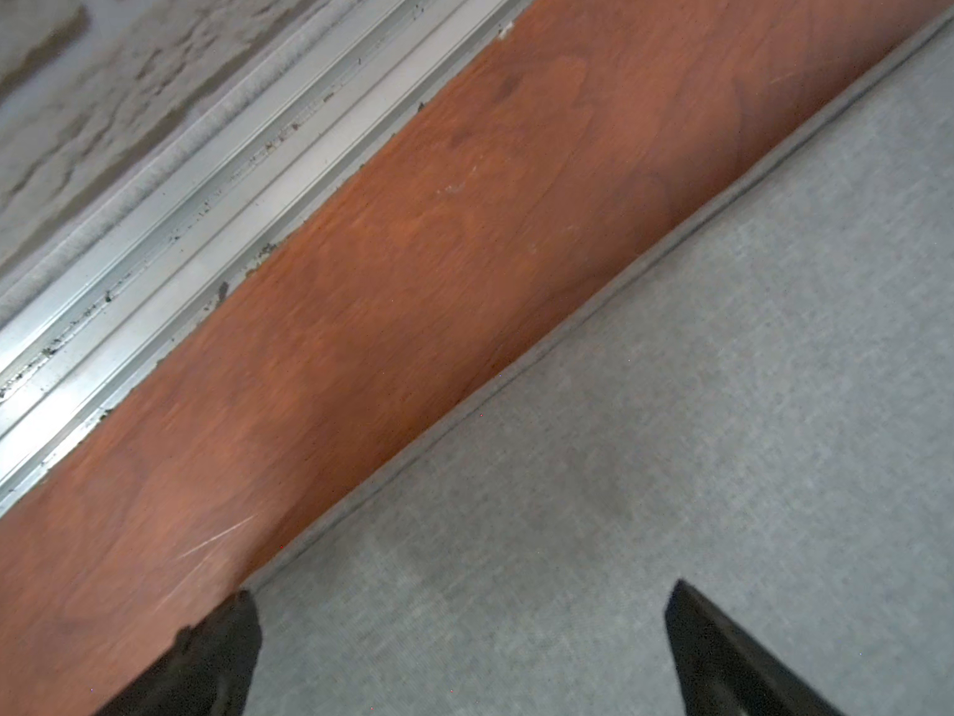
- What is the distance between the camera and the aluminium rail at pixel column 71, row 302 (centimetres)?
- 13.9 cm
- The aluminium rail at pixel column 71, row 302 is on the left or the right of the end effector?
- Left
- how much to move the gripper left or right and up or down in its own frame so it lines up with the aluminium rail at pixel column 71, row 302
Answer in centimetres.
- Left by 13.3 cm; up by 4.0 cm
